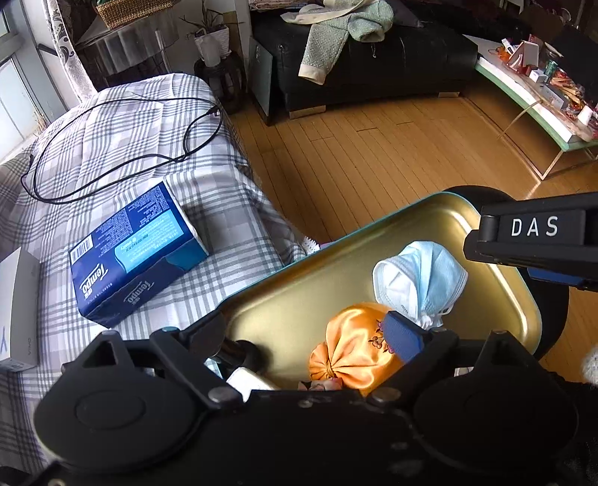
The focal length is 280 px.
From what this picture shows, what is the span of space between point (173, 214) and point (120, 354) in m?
0.218

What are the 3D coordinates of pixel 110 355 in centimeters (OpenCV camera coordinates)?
(-6.8, 3.8, 7.4)

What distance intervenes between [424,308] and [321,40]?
0.909 m

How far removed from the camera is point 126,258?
9.41 inches

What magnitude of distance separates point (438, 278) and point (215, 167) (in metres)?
0.302

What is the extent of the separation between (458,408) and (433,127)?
122.7cm

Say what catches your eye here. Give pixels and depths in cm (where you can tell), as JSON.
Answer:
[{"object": "looped black cable", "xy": [170, 159]}, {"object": "plaid-covered bed", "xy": [123, 126], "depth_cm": 43.7}, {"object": "orange satin pouch", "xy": [351, 347], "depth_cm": 20.9}, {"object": "mask", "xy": [421, 278], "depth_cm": 22.9}, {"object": "blue tissue box", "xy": [130, 251], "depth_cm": 24.3}, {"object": "tray", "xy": [307, 295], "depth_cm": 27.1}]

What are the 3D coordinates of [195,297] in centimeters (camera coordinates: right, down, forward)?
(-11.9, 5.5, 28.1)

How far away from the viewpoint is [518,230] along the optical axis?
69mm

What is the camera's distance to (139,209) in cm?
26.8

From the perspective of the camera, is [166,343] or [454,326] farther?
[454,326]

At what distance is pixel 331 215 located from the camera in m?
0.810

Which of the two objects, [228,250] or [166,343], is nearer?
[166,343]

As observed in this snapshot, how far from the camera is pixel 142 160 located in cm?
39.0

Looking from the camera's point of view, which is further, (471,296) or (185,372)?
(471,296)

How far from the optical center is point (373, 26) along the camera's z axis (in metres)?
0.723

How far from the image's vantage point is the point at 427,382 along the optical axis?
6.5cm

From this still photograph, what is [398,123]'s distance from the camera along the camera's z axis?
3.379 ft
